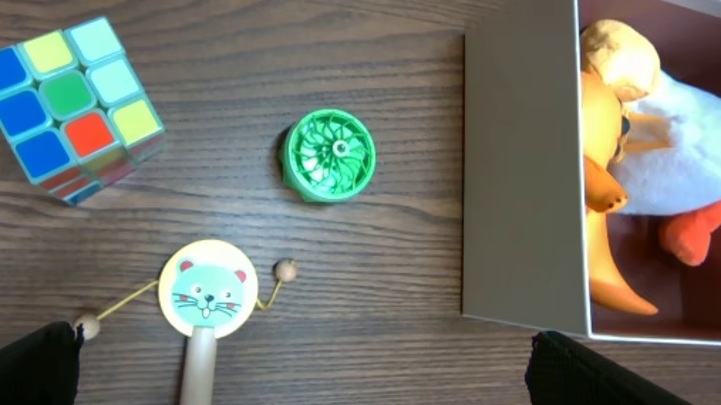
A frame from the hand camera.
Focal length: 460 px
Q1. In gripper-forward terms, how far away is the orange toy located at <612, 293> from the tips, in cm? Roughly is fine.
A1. 13 centimetres

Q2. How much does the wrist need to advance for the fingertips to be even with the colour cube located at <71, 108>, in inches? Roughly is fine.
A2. 4 inches

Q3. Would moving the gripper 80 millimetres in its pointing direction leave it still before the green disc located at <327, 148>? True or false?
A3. True

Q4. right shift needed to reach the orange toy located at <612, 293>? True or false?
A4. True

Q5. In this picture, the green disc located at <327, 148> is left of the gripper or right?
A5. Right

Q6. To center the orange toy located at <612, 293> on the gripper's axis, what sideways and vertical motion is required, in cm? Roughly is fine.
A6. Right: 17 centimetres, down: 9 centimetres

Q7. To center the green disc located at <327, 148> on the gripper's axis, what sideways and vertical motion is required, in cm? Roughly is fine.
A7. Right: 1 centimetre, down: 2 centimetres

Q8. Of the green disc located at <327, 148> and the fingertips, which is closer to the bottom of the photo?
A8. The fingertips

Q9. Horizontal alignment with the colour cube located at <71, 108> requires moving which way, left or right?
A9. Left

